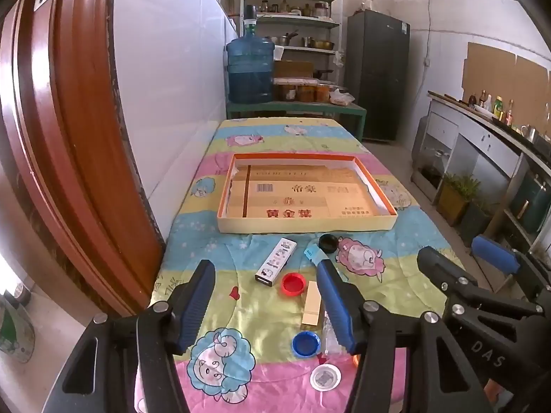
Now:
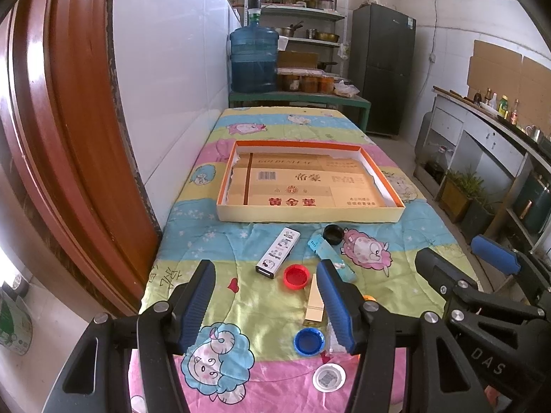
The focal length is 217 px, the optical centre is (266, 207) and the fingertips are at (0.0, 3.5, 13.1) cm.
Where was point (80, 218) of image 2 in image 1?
[88, 232]
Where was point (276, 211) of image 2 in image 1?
[274, 222]
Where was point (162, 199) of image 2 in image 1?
[165, 212]
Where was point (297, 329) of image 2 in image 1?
[295, 333]
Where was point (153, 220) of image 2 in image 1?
[157, 233]
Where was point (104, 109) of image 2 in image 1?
[108, 127]
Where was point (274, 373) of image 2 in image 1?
[274, 374]
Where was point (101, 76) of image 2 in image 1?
[105, 95]
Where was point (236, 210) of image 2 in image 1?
[236, 222]
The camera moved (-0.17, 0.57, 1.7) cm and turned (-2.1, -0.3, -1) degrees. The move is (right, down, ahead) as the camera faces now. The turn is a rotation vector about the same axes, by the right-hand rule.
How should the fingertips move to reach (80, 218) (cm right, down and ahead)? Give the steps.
In image 1: (88, 232)
Lens distortion: too large to triangulate
Depth ≈ 17.4 cm
Right of the camera ≈ -20.5 cm
Down from the camera ≈ 1.2 cm
Offset = (right, down, depth) - fingertips = (-20.5, 1.2, 17.4) - (0.0, 3.5, 13.1) = (-20.5, -2.3, 4.3) cm
If I closed now, would that point be between the fingertips? no
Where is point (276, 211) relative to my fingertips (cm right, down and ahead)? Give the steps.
In image 1: (274, 222)
Lens distortion: small
Corrected for the turn = (274, 222) rotated by (2.1, 0.3, 1) degrees = (275, 214)
Disparity in y = 214 - 211 = 3 px, too small to triangulate
Depth ≈ 30.4 cm
Right of the camera = (x - centre x) × depth / focal length = (276 - 266) × 30.4 / 217 = 1.4 cm
Down from the camera = (y - centre y) × depth / focal length = (211 - 207) × 30.4 / 217 = 0.6 cm
Offset = (right, down, depth) - fingertips = (1.4, 0.6, 30.4) - (0.0, 3.5, 13.1) = (1.4, -2.9, 17.3) cm
If I closed now, would that point be between the fingertips? no
